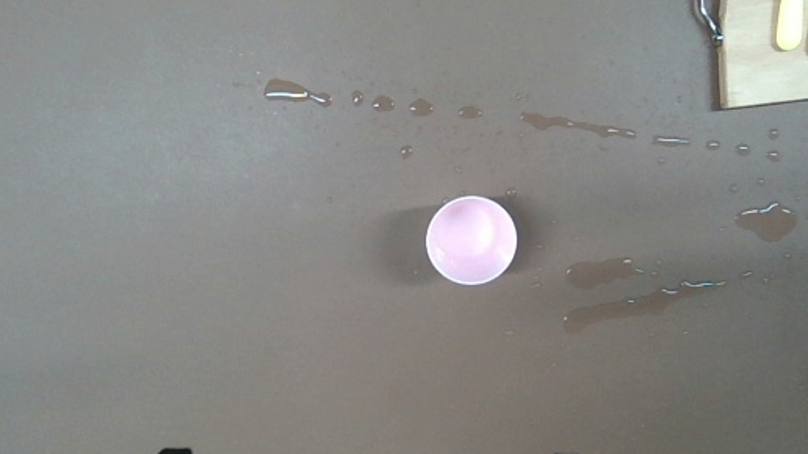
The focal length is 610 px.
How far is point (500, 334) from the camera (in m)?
0.62
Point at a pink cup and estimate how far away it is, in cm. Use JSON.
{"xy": [470, 241], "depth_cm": 58.9}
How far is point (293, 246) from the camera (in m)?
0.61
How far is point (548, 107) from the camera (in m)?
0.58
